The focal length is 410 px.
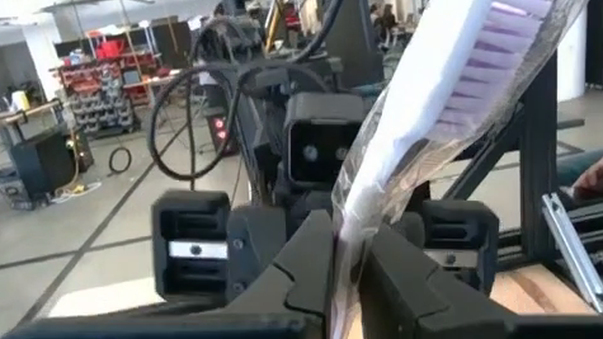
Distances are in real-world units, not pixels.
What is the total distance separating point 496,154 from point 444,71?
50.2cm

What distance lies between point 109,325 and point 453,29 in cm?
6.9

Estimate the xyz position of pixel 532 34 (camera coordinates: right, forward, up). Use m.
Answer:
(0.043, 0.074, 0.025)

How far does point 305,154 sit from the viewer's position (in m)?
0.221

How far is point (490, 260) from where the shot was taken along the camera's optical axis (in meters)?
0.233

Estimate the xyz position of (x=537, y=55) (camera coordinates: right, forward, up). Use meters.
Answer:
(0.045, 0.076, 0.022)

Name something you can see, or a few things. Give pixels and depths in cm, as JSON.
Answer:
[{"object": "wrapped toothbrush", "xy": [452, 92], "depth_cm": 7.8}]

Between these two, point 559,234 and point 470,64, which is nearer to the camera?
point 470,64

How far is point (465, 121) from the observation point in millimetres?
81

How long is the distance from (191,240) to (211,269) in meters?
0.022

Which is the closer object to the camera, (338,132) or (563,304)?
(338,132)

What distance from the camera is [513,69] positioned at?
0.077 metres

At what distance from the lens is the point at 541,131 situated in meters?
0.505

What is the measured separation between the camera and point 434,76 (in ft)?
0.249

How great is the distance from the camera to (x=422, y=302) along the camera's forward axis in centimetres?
6.2

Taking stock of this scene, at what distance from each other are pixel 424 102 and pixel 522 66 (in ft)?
0.064

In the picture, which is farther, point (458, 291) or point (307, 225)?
point (307, 225)

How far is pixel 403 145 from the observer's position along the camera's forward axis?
0.272 feet
